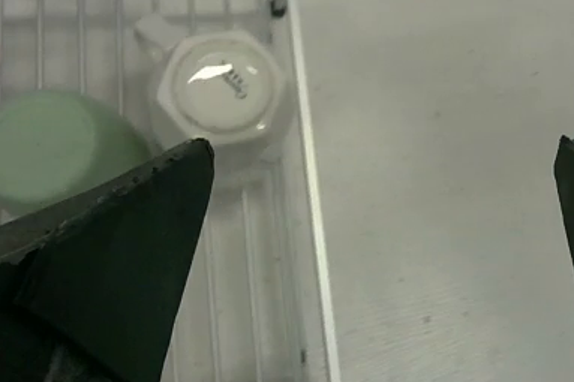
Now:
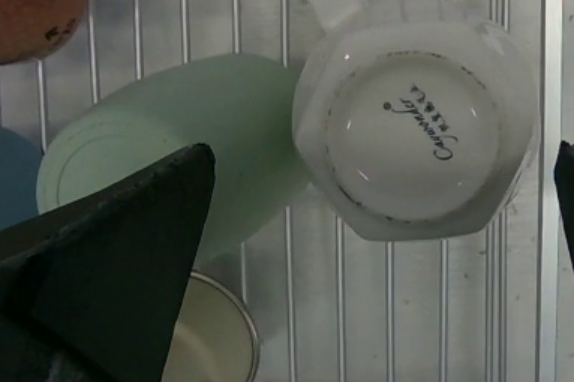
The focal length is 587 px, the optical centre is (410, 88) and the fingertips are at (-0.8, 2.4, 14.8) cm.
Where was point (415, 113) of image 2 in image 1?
[225, 75]
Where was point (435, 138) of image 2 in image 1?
[236, 88]
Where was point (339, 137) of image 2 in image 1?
[184, 87]
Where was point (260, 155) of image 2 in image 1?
[125, 156]
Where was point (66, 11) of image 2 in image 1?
out of view
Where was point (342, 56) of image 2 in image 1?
[182, 46]
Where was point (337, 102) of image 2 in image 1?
[181, 70]
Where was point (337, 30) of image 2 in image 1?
[175, 45]
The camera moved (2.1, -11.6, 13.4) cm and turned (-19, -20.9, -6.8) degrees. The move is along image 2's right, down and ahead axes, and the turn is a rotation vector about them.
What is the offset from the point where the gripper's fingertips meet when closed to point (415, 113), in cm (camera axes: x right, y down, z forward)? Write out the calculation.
In image 1: (225, 75)
Lens distortion: small
Without the rotation = (225, 75) rotated by (19, 20.9, 6.8) degrees = (456, -135)
Shift in y = -135 - 113 = -248 px
Pixels from centre = -135 - 88 = -223 px
Depth = (focal length * move down - pixels from centre * move ahead) / shift = (587 * (-11.6) - (-223) * 13.4) / (-248) = (-6809.2 - (-2988.2)) / (-248) = -3821 / (-248) = 15.4 cm
Right of the camera = (x - centre x) * depth / focal length = (415 - 410) * 15.4 / 587 = 0.1 cm
Down from the camera = (y - centre y) * depth / focal length = (113 - 88) * 15.4 / 587 = 0.7 cm
From the fingertips = (right, down, depth) - fingertips = (0.1, 0.7, 15.4) - (-0.8, 2.4, 14.8) = (0.9, -1.7, 0.6) cm
Between the fingers? no
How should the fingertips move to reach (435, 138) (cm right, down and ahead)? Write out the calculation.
In image 1: (236, 88)
Lens distortion: small
Without the rotation = (236, 88) rotated by (19, 20.9, 6.8) degrees = (466, -120)
Shift in y = -120 - 138 = -258 px
Pixels from centre = -120 - 88 = -208 px
Depth = (focal length * move down - pixels from centre * move ahead) / shift = (587 * (-11.6) - (-208) * 13.4) / (-258) = (-6809.2 - (-2787.2)) / (-258) = -4022 / (-258) = 15.6 cm
Right of the camera = (x - centre x) * depth / focal length = (435 - 410) * 15.6 / 587 = 0.7 cm
Down from the camera = (y - centre y) * depth / focal length = (138 - 88) * 15.6 / 587 = 1.3 cm
From the fingertips = (right, down, depth) - fingertips = (0.7, 1.3, 15.6) - (-0.8, 2.4, 14.8) = (1.5, -1.1, 0.8) cm
Between the fingers? maybe
